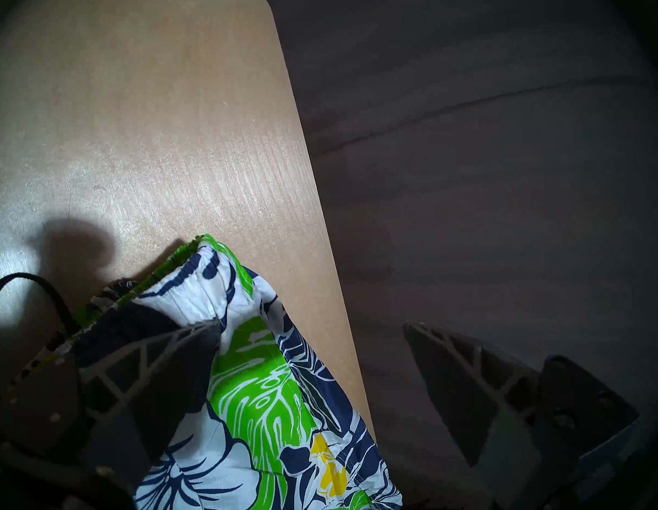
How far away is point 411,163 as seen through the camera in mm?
710

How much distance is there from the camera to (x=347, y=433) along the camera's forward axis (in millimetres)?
253

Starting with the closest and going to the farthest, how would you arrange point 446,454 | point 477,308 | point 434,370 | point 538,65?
1. point 434,370
2. point 538,65
3. point 477,308
4. point 446,454

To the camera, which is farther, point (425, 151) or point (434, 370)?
point (425, 151)

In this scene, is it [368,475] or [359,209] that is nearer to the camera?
[368,475]

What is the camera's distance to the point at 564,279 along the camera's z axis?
58.4cm

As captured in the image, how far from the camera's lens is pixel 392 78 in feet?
2.108

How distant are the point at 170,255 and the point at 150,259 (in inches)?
0.52

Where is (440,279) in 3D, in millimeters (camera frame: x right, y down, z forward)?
(334, 73, 788)

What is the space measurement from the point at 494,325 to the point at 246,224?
79.0cm

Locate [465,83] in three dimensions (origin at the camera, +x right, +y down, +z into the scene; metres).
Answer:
(0.317, -0.392, 0.556)

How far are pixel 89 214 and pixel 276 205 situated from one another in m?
0.144

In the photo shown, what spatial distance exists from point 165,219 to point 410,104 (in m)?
0.680

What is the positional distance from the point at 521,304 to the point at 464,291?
0.500 feet

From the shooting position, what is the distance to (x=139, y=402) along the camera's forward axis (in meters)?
0.058

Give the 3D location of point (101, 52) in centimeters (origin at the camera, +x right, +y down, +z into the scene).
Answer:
(-14.4, -13.0, 12.3)

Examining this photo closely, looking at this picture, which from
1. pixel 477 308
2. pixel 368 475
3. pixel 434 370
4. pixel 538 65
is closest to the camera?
pixel 434 370

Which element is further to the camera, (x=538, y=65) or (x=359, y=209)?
(x=359, y=209)

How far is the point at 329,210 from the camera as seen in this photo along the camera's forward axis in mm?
936

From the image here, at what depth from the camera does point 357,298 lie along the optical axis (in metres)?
1.013

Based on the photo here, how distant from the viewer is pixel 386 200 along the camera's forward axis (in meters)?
0.795

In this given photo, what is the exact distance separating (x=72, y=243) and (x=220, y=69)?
0.564 ft

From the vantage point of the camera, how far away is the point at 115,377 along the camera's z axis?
6.2 centimetres
